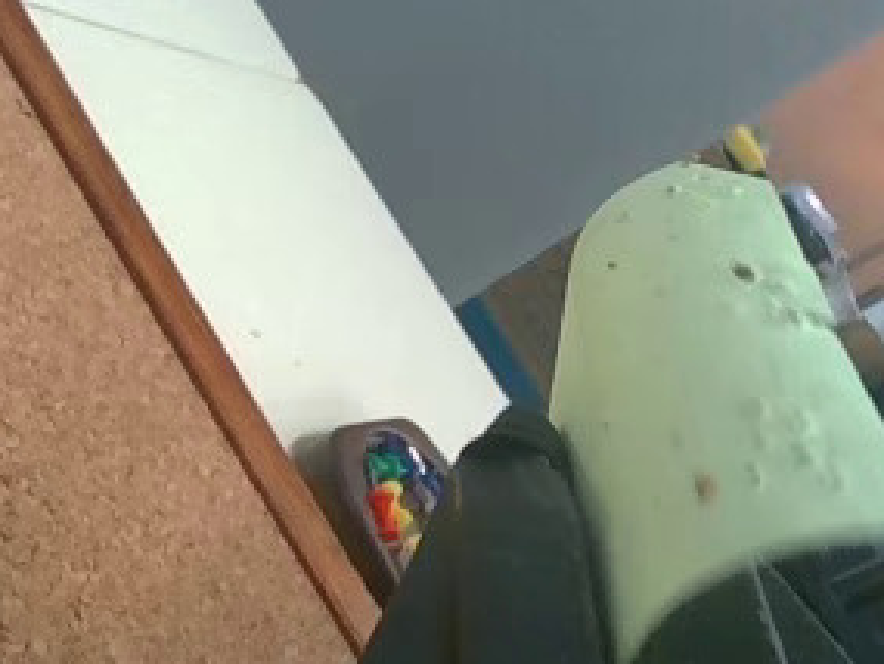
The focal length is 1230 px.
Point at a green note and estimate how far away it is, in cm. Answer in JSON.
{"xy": [727, 439], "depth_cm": 8.2}
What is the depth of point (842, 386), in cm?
8.9
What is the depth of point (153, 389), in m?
0.24
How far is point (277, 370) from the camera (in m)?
0.34
